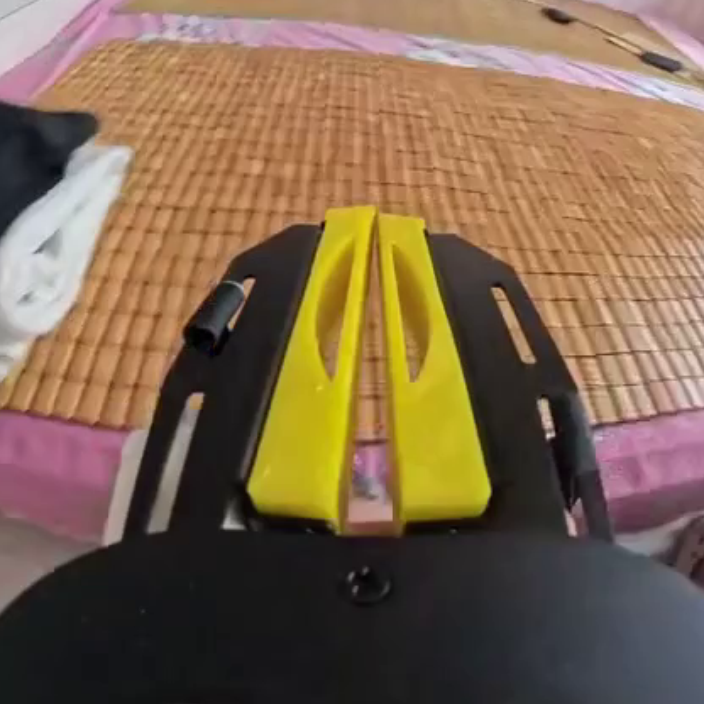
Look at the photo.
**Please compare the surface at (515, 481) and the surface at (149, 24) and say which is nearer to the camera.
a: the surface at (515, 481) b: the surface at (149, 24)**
a

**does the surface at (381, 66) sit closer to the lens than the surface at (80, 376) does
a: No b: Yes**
a

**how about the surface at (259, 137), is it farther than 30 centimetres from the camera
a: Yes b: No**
a

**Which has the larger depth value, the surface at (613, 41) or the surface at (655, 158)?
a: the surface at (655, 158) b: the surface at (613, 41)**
b

